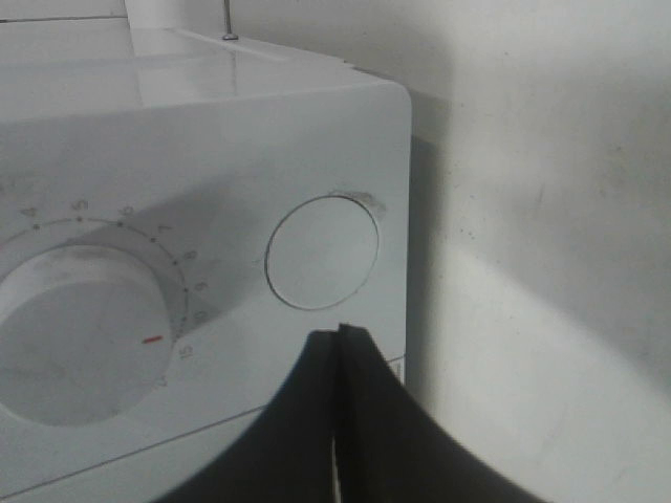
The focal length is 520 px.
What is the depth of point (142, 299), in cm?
11.4
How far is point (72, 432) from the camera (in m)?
0.14
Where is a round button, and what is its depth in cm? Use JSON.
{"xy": [87, 341], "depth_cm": 11.3}
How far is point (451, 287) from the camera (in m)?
0.18
